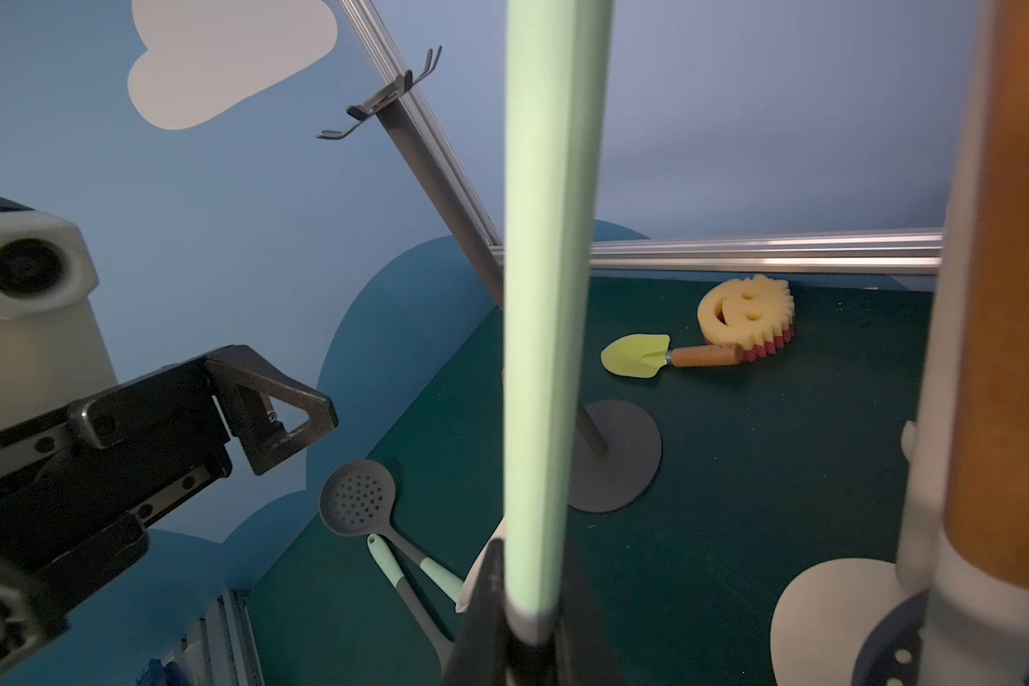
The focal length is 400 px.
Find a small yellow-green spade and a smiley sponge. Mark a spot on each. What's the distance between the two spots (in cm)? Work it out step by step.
Small yellow-green spade: pixel (636, 355), depth: about 55.1 cm
Smiley sponge: pixel (747, 308), depth: about 46.9 cm
Gap in the image plane: about 11.8 cm
Depth gap = 55.1 - 46.9 = 8.2 cm
Straight-line distance = sqrt(gap in the image plane^2 + depth gap^2) = sqrt(11.8^2 + 8.2^2) = 14.4 cm
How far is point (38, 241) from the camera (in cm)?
15.1
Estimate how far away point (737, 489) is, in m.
0.380
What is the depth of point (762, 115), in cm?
42.6
